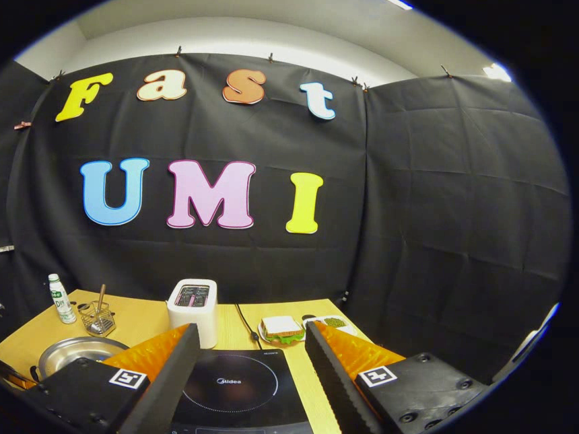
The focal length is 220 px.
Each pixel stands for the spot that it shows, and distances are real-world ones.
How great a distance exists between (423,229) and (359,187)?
421 millimetres

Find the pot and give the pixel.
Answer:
(79,351)

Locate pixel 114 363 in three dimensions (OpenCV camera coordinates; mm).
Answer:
(-80, 81, 53)

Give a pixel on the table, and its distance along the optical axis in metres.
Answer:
(136, 322), 0.493 metres

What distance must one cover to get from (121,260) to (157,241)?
0.655 feet

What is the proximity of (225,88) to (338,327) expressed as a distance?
3.958 ft

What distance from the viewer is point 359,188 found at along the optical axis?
3.606ft

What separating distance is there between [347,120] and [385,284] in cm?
99.0

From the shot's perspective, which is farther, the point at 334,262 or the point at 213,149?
the point at 334,262

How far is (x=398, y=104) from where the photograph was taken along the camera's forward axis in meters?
0.94

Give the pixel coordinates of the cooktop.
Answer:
(237,396)

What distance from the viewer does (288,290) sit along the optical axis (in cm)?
97.9

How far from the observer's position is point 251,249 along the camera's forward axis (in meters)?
0.90

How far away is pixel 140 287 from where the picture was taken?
726 millimetres

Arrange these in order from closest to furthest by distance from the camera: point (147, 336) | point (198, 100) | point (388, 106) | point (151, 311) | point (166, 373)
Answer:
1. point (166, 373)
2. point (147, 336)
3. point (151, 311)
4. point (198, 100)
5. point (388, 106)

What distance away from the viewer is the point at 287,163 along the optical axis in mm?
947

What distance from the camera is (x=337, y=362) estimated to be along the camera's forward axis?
0.269 feet

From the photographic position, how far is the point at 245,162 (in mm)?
877

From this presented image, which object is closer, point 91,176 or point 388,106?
point 91,176

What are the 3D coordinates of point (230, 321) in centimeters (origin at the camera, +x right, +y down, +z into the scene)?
(-18.5, 39.9, 62.7)
